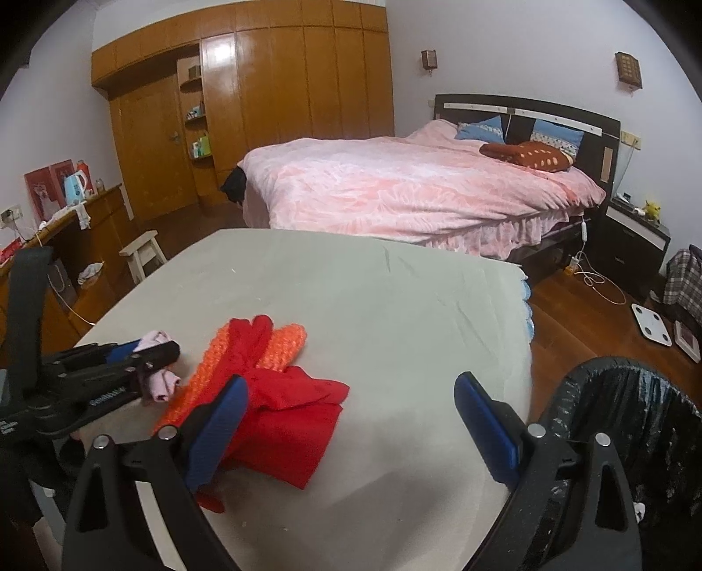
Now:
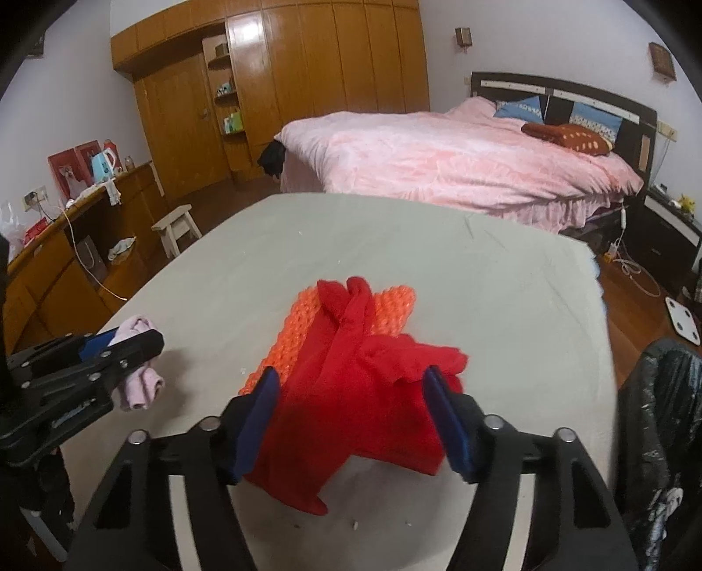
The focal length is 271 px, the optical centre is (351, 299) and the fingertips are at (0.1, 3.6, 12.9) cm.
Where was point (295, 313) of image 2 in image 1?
[212, 347]
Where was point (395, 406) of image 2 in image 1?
[267, 430]
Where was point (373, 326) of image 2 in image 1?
[260, 360]
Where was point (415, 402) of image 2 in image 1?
[281, 425]
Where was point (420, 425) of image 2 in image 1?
[289, 446]
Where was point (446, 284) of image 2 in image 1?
[348, 318]
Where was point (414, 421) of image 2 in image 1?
[283, 443]
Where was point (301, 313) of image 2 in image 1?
[216, 348]
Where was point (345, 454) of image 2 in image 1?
[233, 466]
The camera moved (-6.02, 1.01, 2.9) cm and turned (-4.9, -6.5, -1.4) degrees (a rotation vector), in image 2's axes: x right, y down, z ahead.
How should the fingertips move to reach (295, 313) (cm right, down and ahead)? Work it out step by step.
In image 1: (212, 347)
Lens distortion: too large to triangulate
Estimated depth ≈ 21.7 cm
Right of the camera = (x − centre x) × depth ÷ focal length = (295 − 351) × 21.7 ÷ 271 = -4.5 cm
Down from the camera = (y − centre y) × depth ÷ focal length = (313 − 299) × 21.7 ÷ 271 = 1.1 cm
Offset = (right, down, depth) − fingertips = (-4.5, 1.1, 21.7) − (0.1, 3.6, 12.9) = (-4.6, -2.5, 8.8) cm
If I closed now, would that point be between the fingertips? no
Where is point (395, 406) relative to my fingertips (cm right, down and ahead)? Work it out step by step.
In image 1: (267, 430)
Lens distortion: too large to triangulate
Estimated depth ≈ 12.9 cm
Right of the camera ≈ 2.3 cm
Down from the camera ≈ 5.5 cm
Offset = (right, down, depth) − fingertips = (2.3, 5.5, 12.9) − (0.1, 3.6, 12.9) = (2.2, 1.9, 0.0) cm
If I closed now, would that point be between the fingertips? maybe
